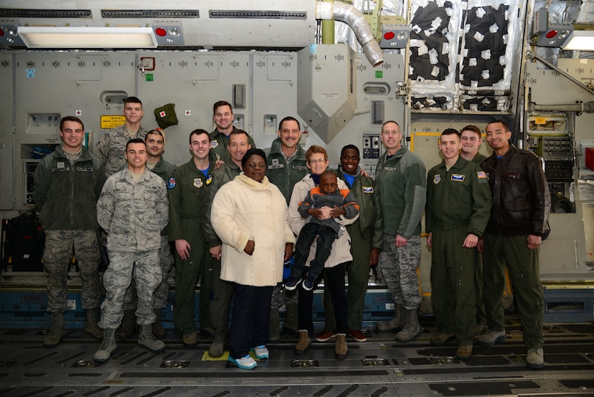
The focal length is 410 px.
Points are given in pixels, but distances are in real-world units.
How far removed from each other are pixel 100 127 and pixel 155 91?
0.78 meters

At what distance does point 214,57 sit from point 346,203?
2626 millimetres

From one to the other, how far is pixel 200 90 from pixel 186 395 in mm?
3327

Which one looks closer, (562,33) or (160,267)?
(160,267)

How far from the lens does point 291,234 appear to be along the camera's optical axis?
3.58 meters

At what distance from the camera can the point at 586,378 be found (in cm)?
335

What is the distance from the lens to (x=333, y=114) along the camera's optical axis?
15.3 ft

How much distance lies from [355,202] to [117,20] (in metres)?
3.45

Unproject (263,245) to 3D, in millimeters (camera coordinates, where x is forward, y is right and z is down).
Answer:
(3303, -273, 380)

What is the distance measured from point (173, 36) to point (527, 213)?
4.18 meters

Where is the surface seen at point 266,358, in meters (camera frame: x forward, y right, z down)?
(3.62, -0.27, 1.41)

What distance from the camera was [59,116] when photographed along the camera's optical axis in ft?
16.0

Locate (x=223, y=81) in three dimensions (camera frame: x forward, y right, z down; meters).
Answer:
(4.89, -0.88, -1.40)

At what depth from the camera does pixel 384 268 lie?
4.27 m

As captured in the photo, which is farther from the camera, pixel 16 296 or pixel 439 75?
pixel 439 75

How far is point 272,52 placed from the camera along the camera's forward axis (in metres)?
4.90

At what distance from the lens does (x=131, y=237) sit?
142 inches

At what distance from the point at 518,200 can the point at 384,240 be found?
4.17 ft

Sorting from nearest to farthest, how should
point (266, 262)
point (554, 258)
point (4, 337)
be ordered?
point (266, 262)
point (4, 337)
point (554, 258)

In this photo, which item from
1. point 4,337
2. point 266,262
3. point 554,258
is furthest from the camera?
point 554,258

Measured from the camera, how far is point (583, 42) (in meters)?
5.27

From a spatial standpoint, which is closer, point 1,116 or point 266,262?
point 266,262

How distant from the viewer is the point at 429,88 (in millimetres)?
5672
